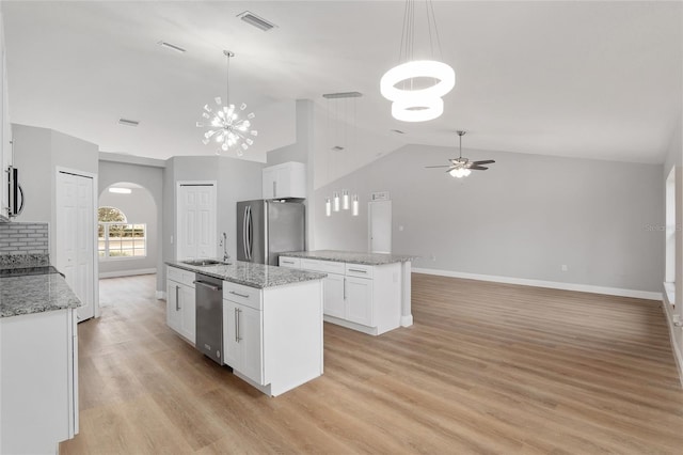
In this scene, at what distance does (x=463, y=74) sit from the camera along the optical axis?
133 inches

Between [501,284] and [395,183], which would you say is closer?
[501,284]

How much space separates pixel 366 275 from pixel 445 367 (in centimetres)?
135

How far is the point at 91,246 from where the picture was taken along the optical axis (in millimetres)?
5039

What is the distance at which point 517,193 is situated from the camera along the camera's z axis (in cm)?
771

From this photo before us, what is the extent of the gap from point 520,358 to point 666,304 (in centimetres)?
331

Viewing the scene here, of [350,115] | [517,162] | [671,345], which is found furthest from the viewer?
[517,162]

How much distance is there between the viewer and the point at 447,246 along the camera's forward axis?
8.91 meters

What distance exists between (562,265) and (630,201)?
65.2 inches

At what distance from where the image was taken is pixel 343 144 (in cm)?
869

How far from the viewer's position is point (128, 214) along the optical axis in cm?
955

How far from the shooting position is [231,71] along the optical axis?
4.43m

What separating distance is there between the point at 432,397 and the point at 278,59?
3.75 m

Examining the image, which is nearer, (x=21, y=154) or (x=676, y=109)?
(x=676, y=109)

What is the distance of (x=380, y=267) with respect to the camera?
4199 mm

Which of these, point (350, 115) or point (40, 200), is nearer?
point (40, 200)

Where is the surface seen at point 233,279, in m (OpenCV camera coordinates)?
(-0.92, 0.44, 2.93)

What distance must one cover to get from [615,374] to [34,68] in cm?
705

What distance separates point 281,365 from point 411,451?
1.20 meters

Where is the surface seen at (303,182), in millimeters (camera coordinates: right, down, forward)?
(-647, -775, 5898)

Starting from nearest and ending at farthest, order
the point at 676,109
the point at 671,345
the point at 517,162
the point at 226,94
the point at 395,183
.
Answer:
the point at 676,109 < the point at 671,345 < the point at 226,94 < the point at 517,162 < the point at 395,183

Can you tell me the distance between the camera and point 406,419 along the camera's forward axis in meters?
2.43

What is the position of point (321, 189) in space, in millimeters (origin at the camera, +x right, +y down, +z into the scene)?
(-687, -1319, 12016)
